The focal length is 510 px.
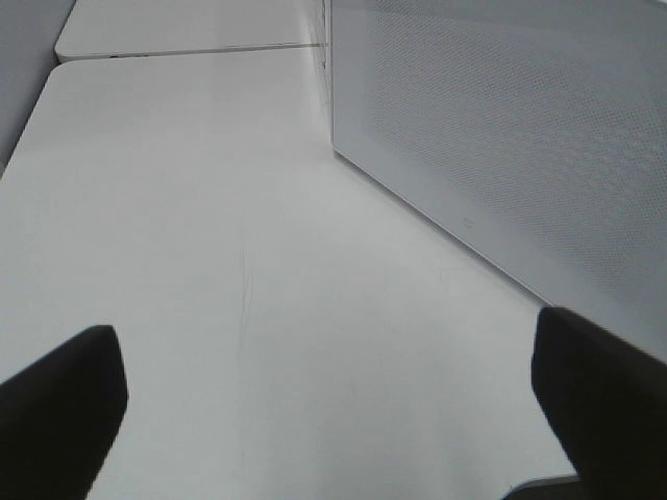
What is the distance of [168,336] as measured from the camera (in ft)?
1.35

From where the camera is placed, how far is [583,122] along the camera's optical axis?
12.04 inches

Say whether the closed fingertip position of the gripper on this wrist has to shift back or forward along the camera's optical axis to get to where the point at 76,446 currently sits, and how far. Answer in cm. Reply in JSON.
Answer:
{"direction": "back", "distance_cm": 2.1}

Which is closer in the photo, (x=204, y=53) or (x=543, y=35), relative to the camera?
(x=543, y=35)

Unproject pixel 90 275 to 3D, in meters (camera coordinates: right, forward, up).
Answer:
(-0.212, 0.455, -0.042)

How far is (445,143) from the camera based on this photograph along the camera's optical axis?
406 millimetres

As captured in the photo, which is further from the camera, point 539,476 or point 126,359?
point 126,359

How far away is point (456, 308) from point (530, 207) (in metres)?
0.10

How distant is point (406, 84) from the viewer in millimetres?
406

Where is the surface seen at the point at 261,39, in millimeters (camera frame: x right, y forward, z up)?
(-99, 726, 265)

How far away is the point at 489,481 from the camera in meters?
0.34

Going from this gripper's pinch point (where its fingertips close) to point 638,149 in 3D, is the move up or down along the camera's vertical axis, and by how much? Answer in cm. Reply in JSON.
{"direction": "up", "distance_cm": 7.5}

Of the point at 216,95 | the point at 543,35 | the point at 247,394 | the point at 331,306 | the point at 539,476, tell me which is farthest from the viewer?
the point at 216,95

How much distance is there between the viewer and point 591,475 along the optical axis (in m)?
0.10

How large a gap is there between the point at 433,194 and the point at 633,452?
0.37 meters

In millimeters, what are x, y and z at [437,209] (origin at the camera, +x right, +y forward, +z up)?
(94, 460, 16)

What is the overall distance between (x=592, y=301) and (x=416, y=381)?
0.457ft

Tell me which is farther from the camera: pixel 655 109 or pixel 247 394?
pixel 247 394

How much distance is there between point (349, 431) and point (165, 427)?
129 mm

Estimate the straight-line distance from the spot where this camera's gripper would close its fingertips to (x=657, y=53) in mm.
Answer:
241

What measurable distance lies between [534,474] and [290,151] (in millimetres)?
375

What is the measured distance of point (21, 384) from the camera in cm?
9.1

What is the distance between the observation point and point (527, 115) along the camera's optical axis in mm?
333

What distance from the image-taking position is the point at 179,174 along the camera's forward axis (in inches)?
21.29

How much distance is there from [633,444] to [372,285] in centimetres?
35.4

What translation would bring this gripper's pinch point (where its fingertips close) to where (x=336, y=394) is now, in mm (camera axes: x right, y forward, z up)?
(3, 256, -90)

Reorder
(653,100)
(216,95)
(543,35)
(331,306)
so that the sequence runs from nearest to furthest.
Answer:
(653,100)
(543,35)
(331,306)
(216,95)
